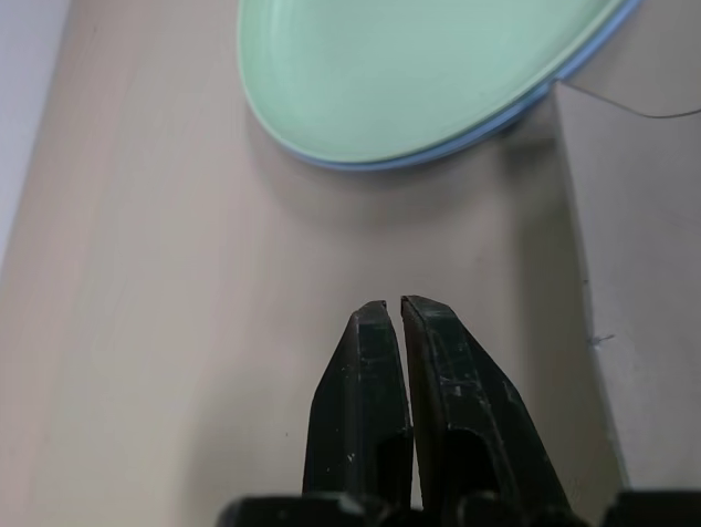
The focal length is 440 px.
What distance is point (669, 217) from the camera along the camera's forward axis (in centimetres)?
9.7

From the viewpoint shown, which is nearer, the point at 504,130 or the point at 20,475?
the point at 504,130

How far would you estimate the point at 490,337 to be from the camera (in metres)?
0.140

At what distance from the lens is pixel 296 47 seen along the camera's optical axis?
0.751 feet

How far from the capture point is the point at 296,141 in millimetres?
195

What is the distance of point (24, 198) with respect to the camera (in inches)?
17.59

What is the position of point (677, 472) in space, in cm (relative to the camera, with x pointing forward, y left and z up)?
(8.9, -6.7, -4.3)

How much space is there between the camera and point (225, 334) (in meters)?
0.214

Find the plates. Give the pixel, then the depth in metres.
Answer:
[407,80], 0.180 metres

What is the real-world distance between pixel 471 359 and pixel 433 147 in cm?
9.6

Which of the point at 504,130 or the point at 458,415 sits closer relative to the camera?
the point at 458,415

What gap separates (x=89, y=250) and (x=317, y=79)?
23.2 centimetres

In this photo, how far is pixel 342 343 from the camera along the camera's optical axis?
0.079 meters

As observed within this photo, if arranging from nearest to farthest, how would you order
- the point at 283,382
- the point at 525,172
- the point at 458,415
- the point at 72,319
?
the point at 458,415
the point at 525,172
the point at 283,382
the point at 72,319

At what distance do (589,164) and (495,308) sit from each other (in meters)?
0.055

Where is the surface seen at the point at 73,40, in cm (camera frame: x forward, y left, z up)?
(44.3, 28.3, 22.9)

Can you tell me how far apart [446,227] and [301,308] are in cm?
7.2

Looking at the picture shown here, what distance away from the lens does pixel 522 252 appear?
0.138m
